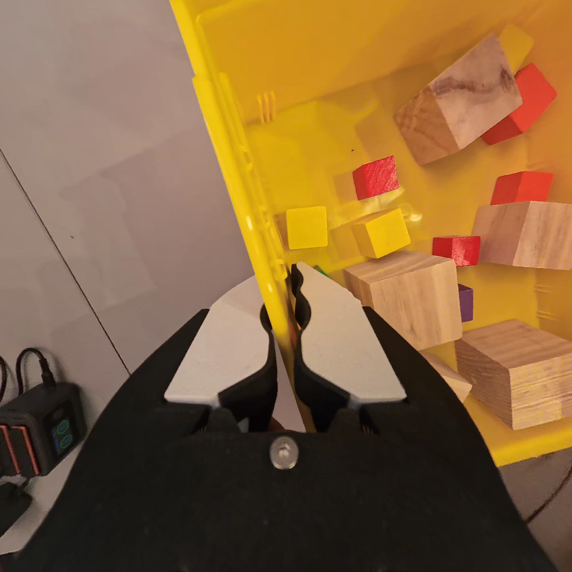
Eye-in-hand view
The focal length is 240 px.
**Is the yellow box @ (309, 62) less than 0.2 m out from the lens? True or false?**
True.

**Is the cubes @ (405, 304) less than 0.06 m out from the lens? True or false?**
False.

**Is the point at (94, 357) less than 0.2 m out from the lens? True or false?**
False.

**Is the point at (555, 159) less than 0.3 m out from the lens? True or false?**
True.

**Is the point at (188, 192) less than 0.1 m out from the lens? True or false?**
False.

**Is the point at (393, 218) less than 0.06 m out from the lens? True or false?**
False.

